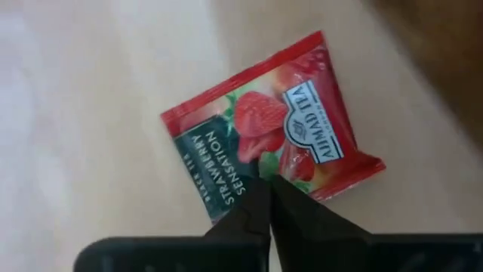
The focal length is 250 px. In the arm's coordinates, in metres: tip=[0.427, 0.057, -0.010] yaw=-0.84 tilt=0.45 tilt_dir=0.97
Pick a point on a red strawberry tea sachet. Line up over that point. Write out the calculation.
Red strawberry tea sachet: at (264, 128)
Going straight down, the gripper lands at: (266, 181)
Gap right in the picture ≈ 0.000 m
Gap up in the picture ≈ 0.023 m
Picture right, in the arm's axes = (cos(yaw), sin(yaw)) = (cos(-0.84), sin(-0.84)) = (0.667, -0.745)
Picture up, in the arm's axes = (-sin(yaw), cos(yaw)) = (0.745, 0.667)
Move = gap right * picture right + gap up * picture up = 0.000 * (0.667, -0.745) + 0.023 * (0.745, 0.667) = (0.017, 0.015) m
Goal = tip + move = (0.427, 0.057) + (0.017, 0.015) = (0.444, 0.072) m
Length of the move = sqrt(0.017^2 + 0.015^2) = 0.023 m
Lined up before moving (within 0.02 m)? 0.023 >= 0.02, so no
